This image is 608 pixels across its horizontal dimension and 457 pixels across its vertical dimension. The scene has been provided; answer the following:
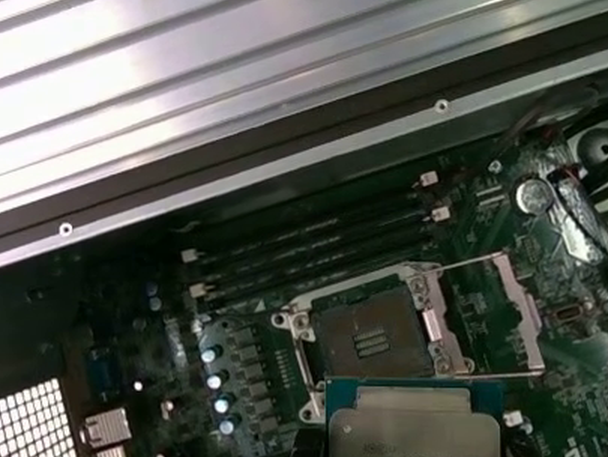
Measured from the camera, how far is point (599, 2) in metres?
0.358

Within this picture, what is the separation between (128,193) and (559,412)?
0.260 metres

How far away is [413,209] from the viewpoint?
340 millimetres

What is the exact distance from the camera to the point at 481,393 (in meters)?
0.162

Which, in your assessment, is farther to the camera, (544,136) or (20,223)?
(544,136)

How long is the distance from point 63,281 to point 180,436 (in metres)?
0.116

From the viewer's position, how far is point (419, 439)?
15.2 cm

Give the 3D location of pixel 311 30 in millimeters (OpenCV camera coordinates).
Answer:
(5, -129, 382)

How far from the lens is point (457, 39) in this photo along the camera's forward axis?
14.53 inches

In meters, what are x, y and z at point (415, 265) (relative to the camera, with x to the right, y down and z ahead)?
(0.063, 0.021, 0.340)

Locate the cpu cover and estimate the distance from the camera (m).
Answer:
(494, 313), 0.336 m

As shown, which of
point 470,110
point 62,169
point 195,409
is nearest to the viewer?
point 470,110

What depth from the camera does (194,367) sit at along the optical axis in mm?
358

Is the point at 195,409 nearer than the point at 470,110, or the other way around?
the point at 470,110

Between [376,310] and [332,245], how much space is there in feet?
0.145

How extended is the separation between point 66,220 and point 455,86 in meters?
0.143

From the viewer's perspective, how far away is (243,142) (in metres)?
0.205

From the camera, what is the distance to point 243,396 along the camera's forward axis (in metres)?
0.353
